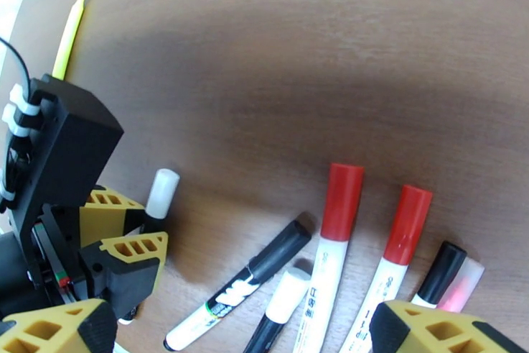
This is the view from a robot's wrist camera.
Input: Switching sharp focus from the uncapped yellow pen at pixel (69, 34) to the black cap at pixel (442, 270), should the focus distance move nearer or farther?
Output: Nearer.
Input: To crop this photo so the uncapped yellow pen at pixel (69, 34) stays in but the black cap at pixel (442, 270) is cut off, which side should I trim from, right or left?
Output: Right.
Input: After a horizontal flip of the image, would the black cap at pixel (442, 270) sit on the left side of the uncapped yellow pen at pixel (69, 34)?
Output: Yes.
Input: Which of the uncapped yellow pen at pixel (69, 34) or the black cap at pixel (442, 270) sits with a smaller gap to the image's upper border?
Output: The uncapped yellow pen.
